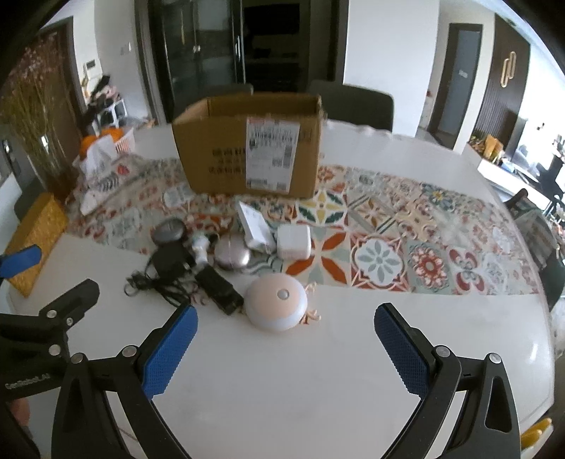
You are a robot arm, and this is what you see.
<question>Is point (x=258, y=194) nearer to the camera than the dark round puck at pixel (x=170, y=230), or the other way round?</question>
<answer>Closer: the dark round puck at pixel (x=170, y=230)</answer>
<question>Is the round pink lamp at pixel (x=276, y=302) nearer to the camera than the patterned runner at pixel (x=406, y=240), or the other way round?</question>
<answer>Closer: the round pink lamp</answer>
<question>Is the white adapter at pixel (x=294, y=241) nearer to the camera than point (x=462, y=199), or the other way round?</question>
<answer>Closer: the white adapter at pixel (x=294, y=241)</answer>
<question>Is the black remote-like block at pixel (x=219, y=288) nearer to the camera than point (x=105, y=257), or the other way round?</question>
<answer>Closer: the black remote-like block at pixel (x=219, y=288)</answer>
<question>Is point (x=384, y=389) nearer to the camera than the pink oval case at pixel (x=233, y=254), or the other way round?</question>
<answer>Closer: point (x=384, y=389)</answer>
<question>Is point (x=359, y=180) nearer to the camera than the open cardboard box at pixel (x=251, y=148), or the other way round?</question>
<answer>Closer: the open cardboard box at pixel (x=251, y=148)</answer>
